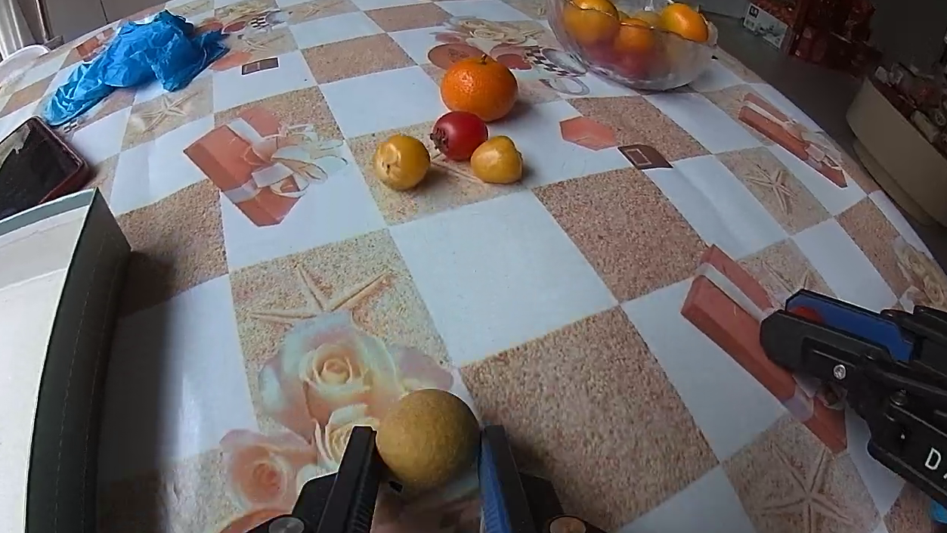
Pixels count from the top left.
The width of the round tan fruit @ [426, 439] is 2.5 cm.
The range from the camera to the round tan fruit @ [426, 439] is 10.6 cm.
